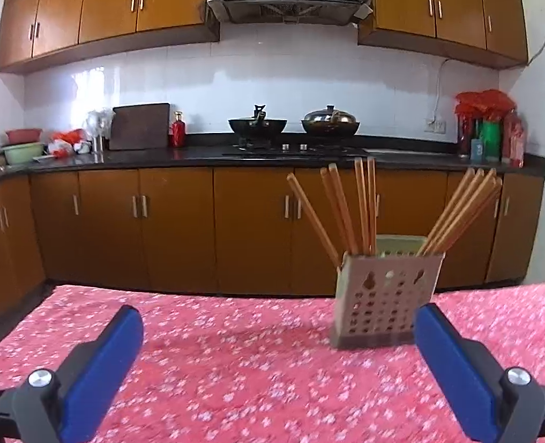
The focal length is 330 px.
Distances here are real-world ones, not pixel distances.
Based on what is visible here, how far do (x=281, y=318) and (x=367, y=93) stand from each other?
73.35 inches

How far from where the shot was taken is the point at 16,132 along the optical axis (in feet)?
5.684

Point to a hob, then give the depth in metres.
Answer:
(292,148), 1.711 metres

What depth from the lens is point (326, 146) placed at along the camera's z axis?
178.9 centimetres

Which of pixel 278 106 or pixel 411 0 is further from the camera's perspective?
pixel 278 106

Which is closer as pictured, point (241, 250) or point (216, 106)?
point (241, 250)

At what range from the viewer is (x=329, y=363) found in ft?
1.295

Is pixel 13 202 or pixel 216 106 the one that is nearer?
pixel 13 202

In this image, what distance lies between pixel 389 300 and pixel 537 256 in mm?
1921

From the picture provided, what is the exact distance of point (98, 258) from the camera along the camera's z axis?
5.518ft

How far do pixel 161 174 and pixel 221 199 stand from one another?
1.065ft

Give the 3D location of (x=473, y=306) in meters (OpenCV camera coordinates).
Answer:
(0.367, 0.157, 0.507)

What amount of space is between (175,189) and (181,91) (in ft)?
2.682

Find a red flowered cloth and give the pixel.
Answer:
[229, 404]

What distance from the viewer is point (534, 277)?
5.249 ft

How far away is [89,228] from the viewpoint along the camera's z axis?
1.629 meters

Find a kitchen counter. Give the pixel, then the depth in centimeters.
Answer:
[229,155], 162.1 centimeters

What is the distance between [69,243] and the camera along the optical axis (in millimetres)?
1662

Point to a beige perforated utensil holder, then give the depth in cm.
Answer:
[384, 300], 40.2 cm

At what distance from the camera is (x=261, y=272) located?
5.538ft

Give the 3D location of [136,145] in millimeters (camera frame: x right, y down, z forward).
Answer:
(-892, -496, 1987)
